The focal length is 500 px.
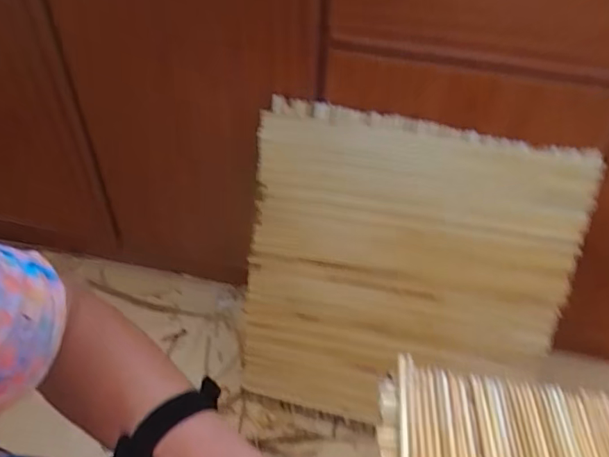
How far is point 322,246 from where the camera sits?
750 millimetres

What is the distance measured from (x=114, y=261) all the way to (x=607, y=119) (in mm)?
885

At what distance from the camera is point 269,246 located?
2.530ft

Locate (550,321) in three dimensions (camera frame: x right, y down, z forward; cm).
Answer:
(34.6, 13.1, 69.6)

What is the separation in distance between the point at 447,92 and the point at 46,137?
65.7 cm

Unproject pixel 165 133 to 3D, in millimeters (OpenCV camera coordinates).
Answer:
(-218, -149, 798)

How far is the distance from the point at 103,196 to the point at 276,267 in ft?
1.175

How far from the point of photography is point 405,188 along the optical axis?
69.8 cm

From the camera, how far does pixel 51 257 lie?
1019 mm

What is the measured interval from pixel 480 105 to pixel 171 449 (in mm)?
554

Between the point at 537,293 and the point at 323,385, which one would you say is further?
the point at 323,385

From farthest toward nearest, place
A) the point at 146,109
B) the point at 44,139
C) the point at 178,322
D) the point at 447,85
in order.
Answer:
the point at 178,322 > the point at 44,139 > the point at 146,109 > the point at 447,85

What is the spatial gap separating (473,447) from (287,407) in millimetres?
545

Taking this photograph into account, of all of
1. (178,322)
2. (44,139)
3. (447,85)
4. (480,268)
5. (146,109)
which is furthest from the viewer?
(178,322)

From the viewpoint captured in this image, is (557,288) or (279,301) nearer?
(557,288)

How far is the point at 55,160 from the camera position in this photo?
882 millimetres

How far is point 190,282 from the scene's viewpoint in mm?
1028

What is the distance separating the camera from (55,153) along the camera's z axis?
87.4cm

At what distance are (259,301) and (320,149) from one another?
263 mm

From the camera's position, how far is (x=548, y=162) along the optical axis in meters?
0.645

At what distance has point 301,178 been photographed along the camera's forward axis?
28.67 inches

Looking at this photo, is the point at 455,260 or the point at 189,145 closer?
the point at 455,260

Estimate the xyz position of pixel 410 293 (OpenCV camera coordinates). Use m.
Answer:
(0.157, 0.096, 0.740)
